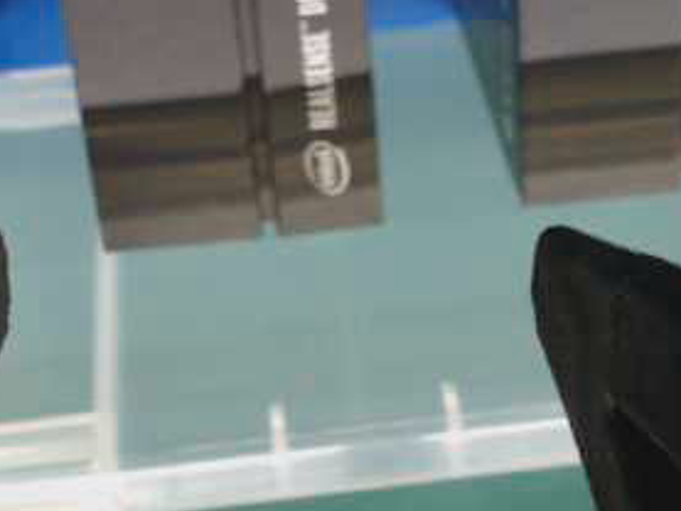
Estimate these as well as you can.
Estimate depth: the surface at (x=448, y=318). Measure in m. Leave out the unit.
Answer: 0.294
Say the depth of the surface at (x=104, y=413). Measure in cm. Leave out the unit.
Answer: 27.4
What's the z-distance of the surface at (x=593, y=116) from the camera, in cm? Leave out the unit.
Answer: 28.8
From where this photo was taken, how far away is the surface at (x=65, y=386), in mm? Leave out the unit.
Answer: 280
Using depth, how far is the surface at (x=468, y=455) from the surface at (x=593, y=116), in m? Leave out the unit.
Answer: 0.067
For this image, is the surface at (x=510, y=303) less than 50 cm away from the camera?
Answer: Yes.
